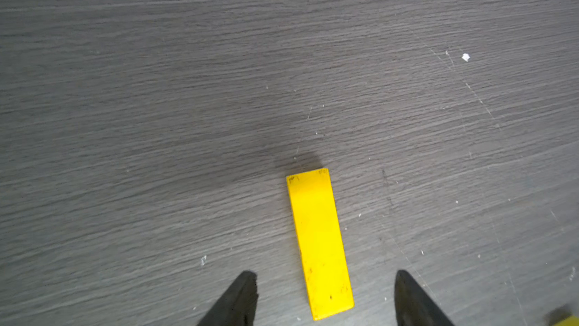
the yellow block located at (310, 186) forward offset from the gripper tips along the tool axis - 60 millimetres
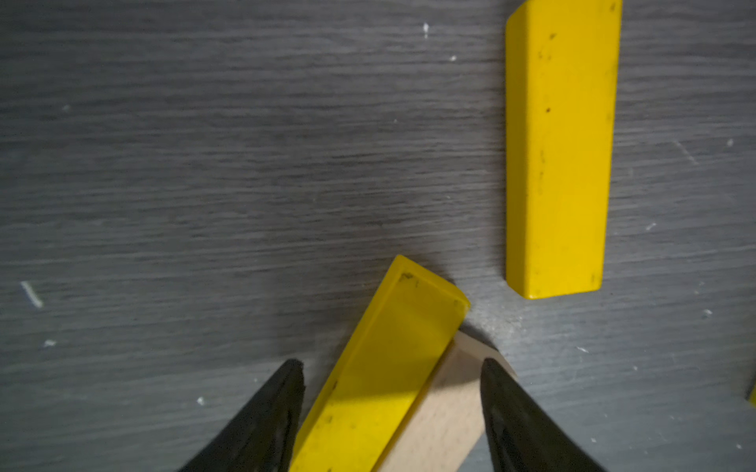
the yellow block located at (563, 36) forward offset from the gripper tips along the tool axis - 27 millimetres
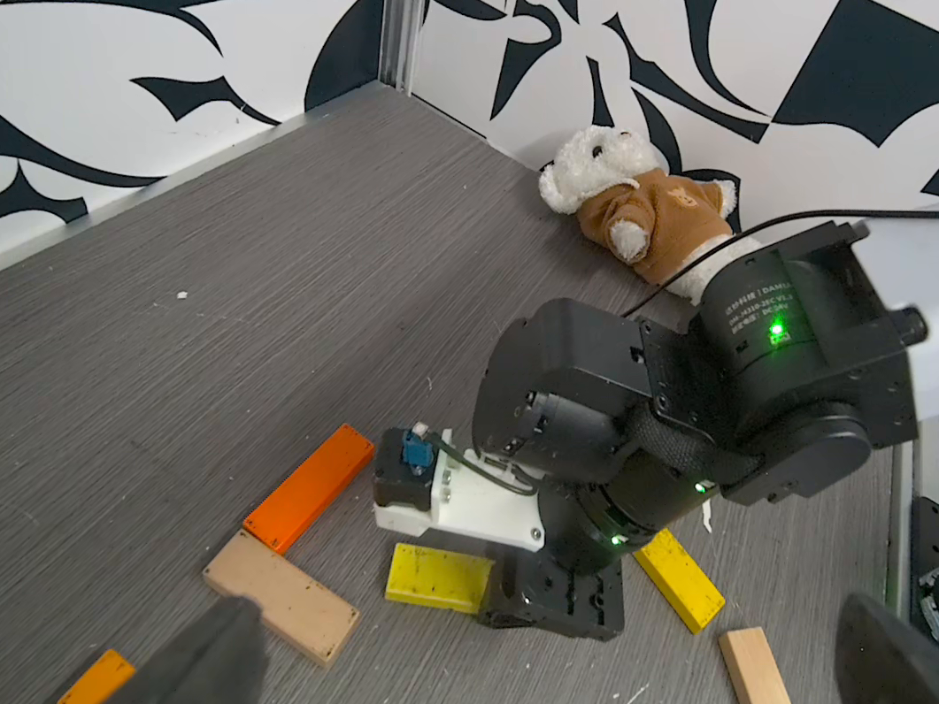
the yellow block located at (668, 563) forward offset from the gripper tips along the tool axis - 241 millimetres
